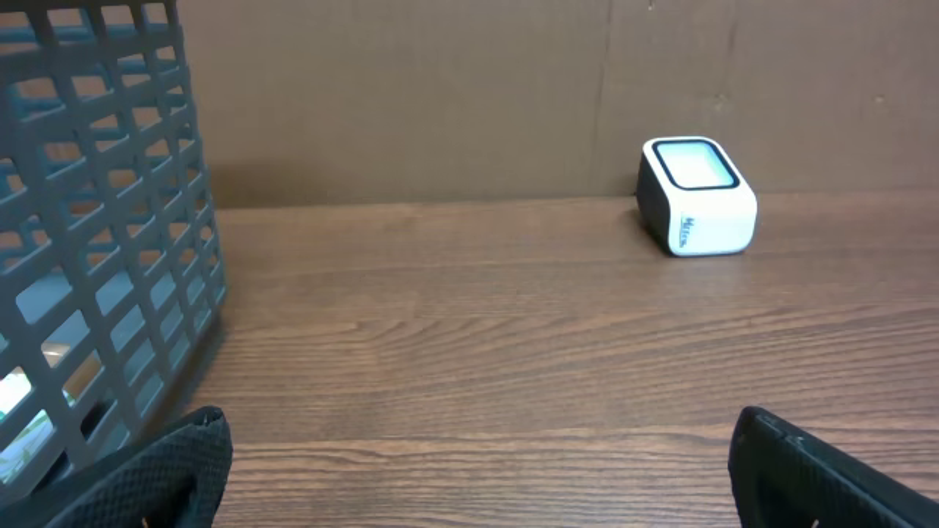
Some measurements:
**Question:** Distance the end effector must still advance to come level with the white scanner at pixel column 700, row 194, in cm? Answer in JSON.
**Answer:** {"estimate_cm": 38.1}

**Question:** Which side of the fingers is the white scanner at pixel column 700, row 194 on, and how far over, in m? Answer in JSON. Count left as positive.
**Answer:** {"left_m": -0.225}

